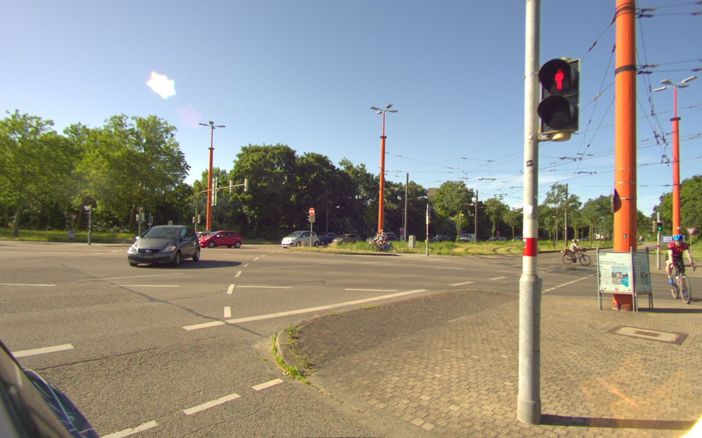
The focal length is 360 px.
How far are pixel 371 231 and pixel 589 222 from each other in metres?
34.9

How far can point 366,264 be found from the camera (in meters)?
19.1

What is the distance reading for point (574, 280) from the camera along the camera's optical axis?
49.6 ft

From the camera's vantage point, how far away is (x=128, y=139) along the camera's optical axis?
51295mm

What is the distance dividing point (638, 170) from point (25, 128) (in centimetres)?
5335

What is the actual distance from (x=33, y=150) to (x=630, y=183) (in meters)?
55.4

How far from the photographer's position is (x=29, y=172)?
142 ft

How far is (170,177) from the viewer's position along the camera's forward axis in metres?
51.6

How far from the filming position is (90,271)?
517 inches

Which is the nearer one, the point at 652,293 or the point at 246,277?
the point at 652,293

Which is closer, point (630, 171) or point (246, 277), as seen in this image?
point (630, 171)

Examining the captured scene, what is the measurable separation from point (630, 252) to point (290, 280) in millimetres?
9108

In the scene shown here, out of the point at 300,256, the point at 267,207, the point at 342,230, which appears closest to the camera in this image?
the point at 300,256

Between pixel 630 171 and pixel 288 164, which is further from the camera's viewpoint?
pixel 288 164

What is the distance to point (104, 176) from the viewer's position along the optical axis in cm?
5062

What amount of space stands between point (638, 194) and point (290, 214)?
4513 cm

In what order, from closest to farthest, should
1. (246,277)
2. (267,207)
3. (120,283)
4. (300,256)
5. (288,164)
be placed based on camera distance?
(120,283)
(246,277)
(300,256)
(267,207)
(288,164)

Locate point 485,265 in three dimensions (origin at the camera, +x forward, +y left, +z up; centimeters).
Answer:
(2198, -841, -282)

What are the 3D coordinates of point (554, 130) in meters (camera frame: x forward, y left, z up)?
(2.93, -1.68, 0.68)

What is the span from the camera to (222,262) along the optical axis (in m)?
18.5

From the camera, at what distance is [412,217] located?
7033 centimetres

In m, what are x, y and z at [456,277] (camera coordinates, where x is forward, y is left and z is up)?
(14.47, -4.40, -2.29)

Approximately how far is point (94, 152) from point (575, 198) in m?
60.6
